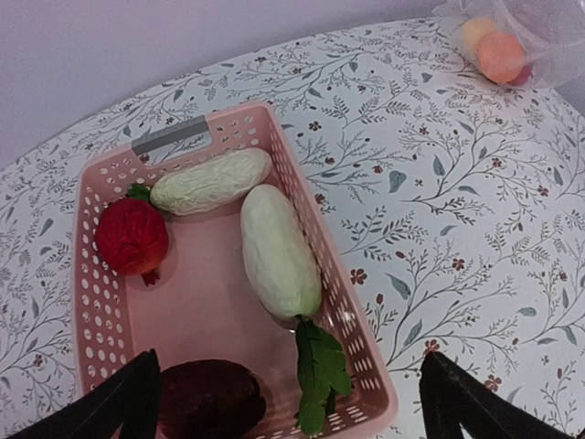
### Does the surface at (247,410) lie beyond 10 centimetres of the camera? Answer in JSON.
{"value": true}

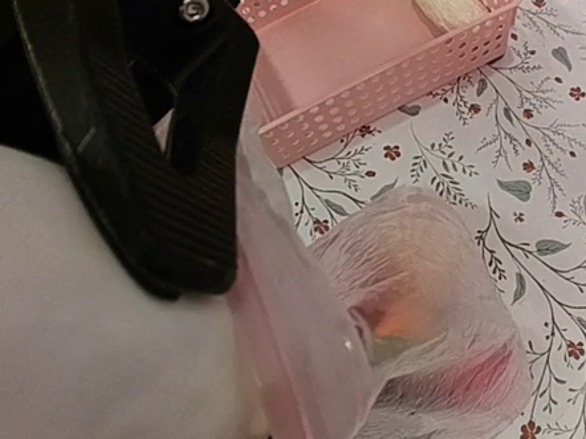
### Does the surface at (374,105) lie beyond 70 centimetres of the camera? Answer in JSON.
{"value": false}

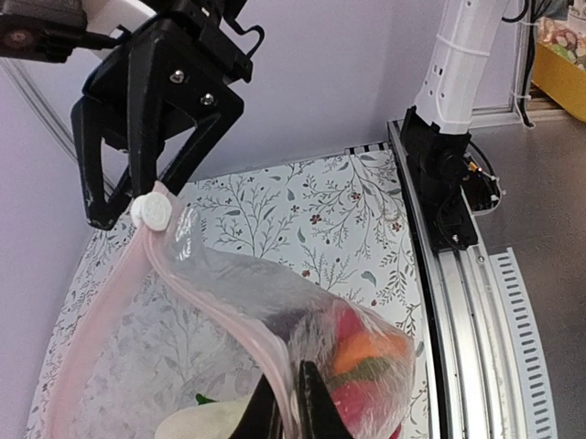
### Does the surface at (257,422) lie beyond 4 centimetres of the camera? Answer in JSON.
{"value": true}

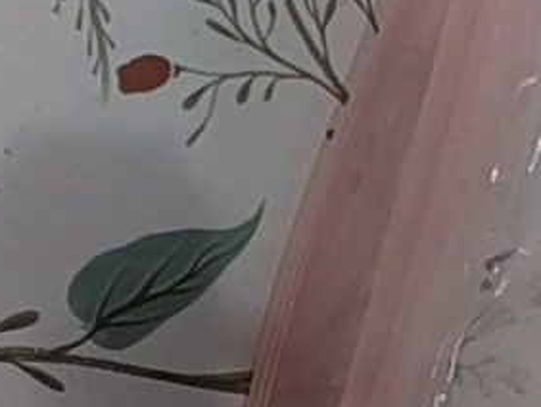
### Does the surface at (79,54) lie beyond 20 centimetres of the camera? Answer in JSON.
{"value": false}

